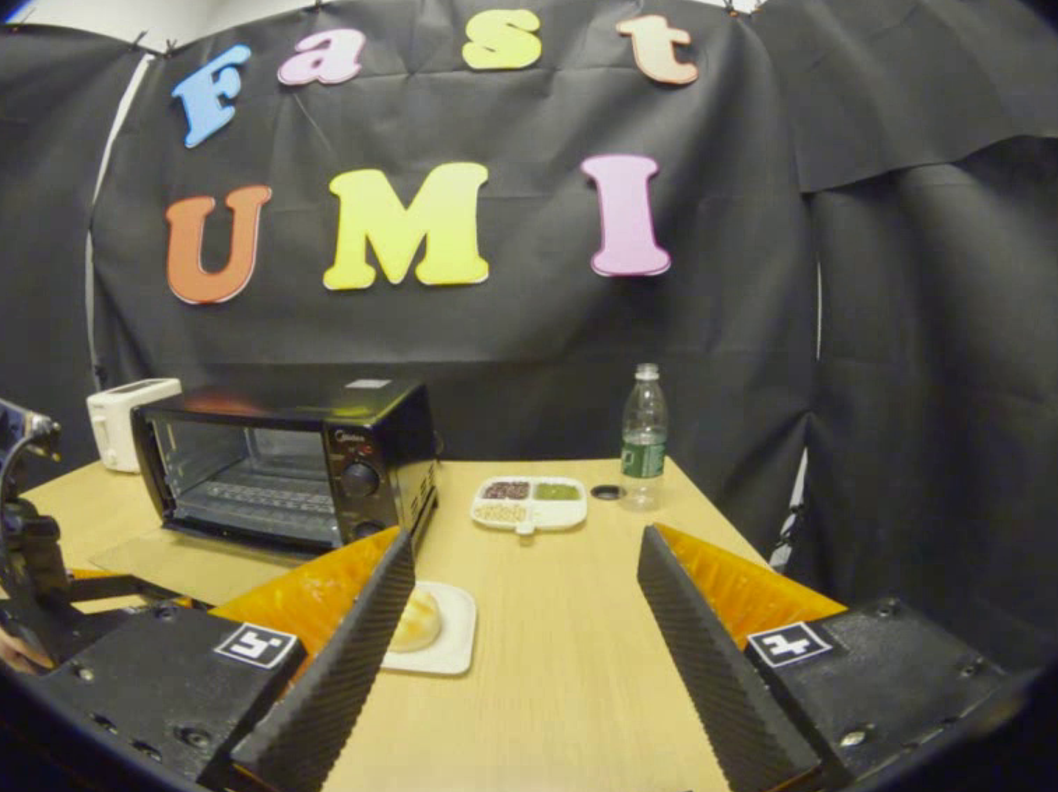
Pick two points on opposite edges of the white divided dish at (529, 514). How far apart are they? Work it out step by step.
Physical size ≈ 15.5 cm
Edges: (471, 506), (586, 506)
Size in pixels = 586 - 471 = 115 px
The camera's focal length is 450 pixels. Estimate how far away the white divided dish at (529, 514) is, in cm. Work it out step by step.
Distance from the camera = focal length × physical size / size in pixels = 450 × 15.5 / 115 = 60.7 cm
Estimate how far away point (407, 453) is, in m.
0.473
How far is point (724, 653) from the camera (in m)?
0.067
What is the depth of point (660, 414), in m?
0.553
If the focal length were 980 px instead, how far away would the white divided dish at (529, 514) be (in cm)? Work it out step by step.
Distance from the camera = focal length × physical size / size in pixels = 980 × 15.5 / 115 = 132.1 cm
